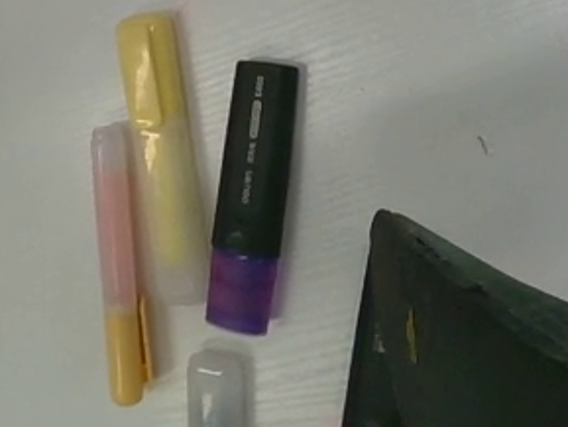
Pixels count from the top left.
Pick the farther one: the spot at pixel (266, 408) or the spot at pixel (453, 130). The spot at pixel (266, 408) is the more distant one.
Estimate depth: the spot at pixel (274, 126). Its depth is about 28.7 cm.
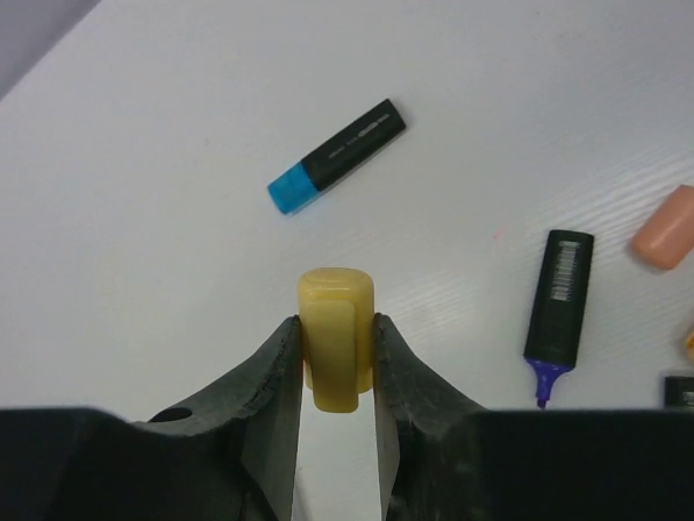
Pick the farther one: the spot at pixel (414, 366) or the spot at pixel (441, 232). The spot at pixel (441, 232) is the more distant one.
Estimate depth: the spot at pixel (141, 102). Its depth is about 40.5 cm.
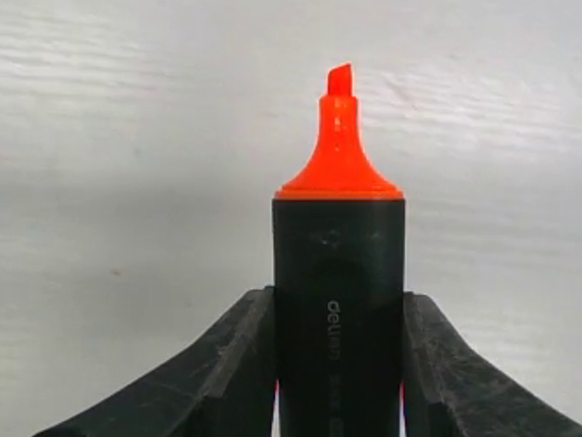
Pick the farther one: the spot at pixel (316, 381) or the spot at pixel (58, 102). The spot at pixel (58, 102) is the more distant one.
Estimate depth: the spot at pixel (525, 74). Its depth is about 22.4 cm.
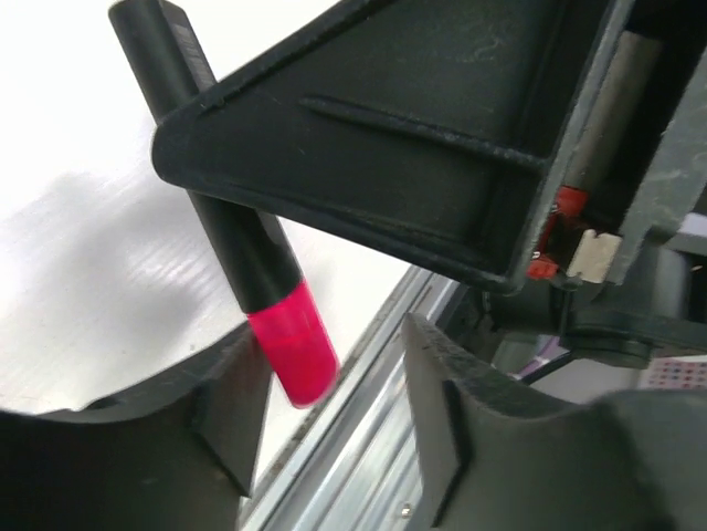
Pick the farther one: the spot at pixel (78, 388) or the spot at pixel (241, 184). The spot at pixel (78, 388) is the more distant one.
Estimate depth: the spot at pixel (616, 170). Its depth is about 8.0 cm.
